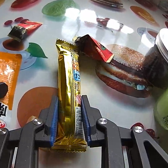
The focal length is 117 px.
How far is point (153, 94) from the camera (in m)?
0.13
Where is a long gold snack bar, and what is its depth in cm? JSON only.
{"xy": [68, 80], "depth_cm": 11.5}
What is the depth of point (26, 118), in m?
0.12
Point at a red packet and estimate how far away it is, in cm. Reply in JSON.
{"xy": [94, 48], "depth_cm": 14.6}
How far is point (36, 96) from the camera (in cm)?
13.3
